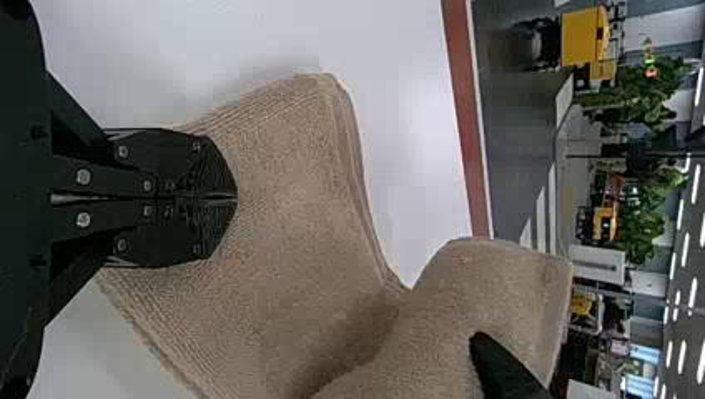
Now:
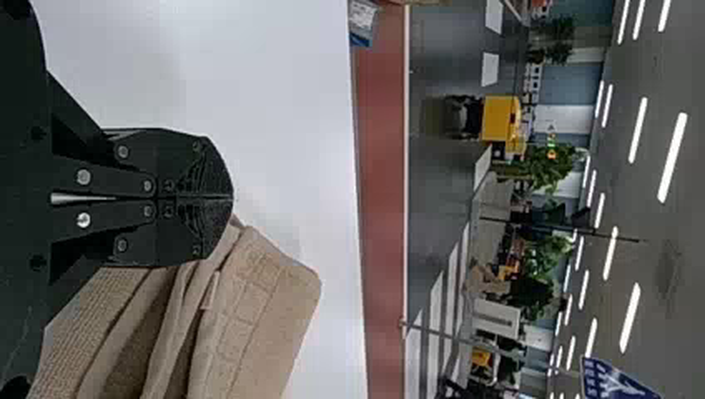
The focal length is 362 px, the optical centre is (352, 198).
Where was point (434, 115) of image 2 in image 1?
[502, 48]
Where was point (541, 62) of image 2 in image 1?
out of view
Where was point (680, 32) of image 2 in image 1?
out of view
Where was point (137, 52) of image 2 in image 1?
out of view
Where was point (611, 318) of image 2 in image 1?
out of view
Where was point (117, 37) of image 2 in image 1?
out of view
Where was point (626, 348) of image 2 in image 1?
out of view
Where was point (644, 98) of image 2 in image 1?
out of view
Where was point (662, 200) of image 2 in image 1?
out of view
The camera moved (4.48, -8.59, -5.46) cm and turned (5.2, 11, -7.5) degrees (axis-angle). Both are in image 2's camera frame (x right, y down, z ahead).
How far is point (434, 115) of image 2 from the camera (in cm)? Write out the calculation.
In image 1: (502, 48)
Lens distortion: small
With the camera's turn undone = (502, 48) rotated by (-5.2, -11, 7.5) degrees = (437, 107)
Shift in y = 107 - 115 = -8 px, too small to triangulate
Estimated depth ≈ 379.5 cm
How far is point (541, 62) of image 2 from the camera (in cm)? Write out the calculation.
In image 1: out of view, so can't triangulate
Estimated depth ≈ 1254.8 cm
